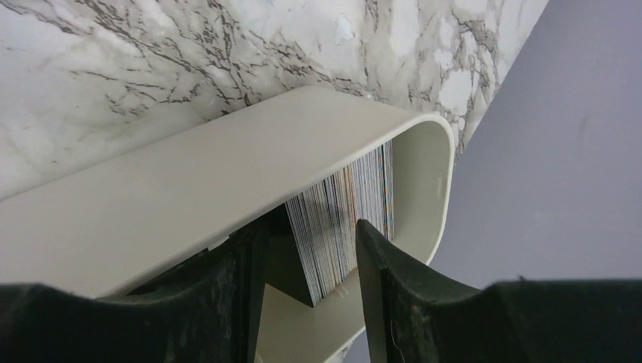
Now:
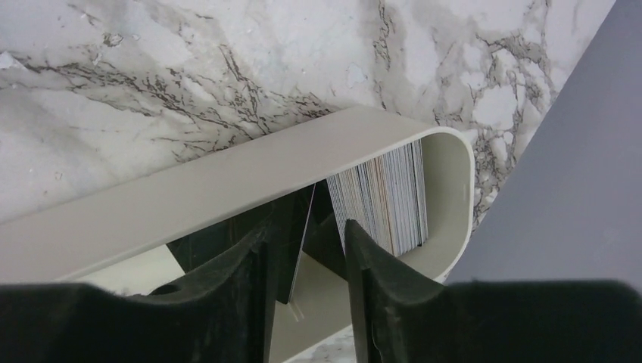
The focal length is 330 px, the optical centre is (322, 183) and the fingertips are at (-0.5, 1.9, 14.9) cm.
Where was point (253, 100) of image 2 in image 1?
[227, 38]
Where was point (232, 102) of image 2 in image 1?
[199, 36]
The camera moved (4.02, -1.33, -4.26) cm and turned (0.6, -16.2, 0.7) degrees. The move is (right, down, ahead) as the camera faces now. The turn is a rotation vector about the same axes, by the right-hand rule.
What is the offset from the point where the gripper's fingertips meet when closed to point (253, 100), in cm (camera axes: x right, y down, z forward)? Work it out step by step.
In image 1: (227, 38)
Lens distortion: small
Corrected for the turn = (227, 38) rotated by (-0.6, 16.2, -0.7) degrees = (321, 48)
Shift in x = 321 - 253 = 68 px
Pixels from centre = 321 - 322 = -1 px
Depth = (focal length * move right - pixels from centre * move ahead) / shift = (330 * 4.02 - (-1) * (-4.26)) / 68 = (1326.6 - 4.26) / 68 = 1322.34 / 68 = 19.4 cm
Right of the camera = (x - centre x) * depth / focal length = (253 - 322) * 19.4 / 330 = -4.1 cm
Down from the camera = (y - centre y) * depth / focal length = (100 - 183) * 19.4 / 330 = -4.9 cm
From the fingertips = (right, down, depth) - fingertips = (-4.1, -4.9, 19.4) - (-0.5, 1.9, 14.9) = (-3.6, -6.8, 4.5) cm
If I closed now, would that point be between the fingertips? no
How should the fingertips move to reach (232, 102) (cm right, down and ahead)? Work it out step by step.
In image 1: (199, 36)
Lens distortion: small
Corrected for the turn = (199, 36) rotated by (-0.6, 16.2, -0.7) degrees = (296, 50)
Shift in x = 296 - 232 = 64 px
Pixels from centre = 296 - 322 = -26 px
Depth = (focal length * move right - pixels from centre * move ahead) / shift = (330 * 4.02 - (-26) * (-4.26)) / 64 = (1326.6 - 110.76) / 64 = 1215.84 / 64 = 19.0 cm
Right of the camera = (x - centre x) * depth / focal length = (232 - 322) * 19.0 / 330 = -5.2 cm
Down from the camera = (y - centre y) * depth / focal length = (102 - 183) * 19.0 / 330 = -4.7 cm
From the fingertips = (right, down, depth) - fingertips = (-5.2, -4.7, 19.0) - (-0.5, 1.9, 14.9) = (-4.7, -6.6, 4.1) cm
If I closed now, would that point be between the fingertips? no
